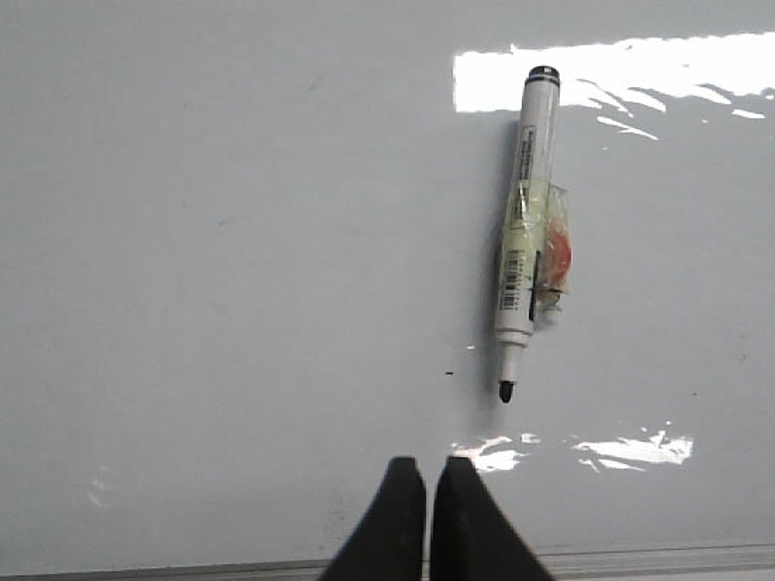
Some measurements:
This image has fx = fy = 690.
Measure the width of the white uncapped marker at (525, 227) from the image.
It's about 0.6 inches across.
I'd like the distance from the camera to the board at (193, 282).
Maybe 10.9 inches.
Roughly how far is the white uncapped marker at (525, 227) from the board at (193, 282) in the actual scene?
I'd say 5.2 inches.
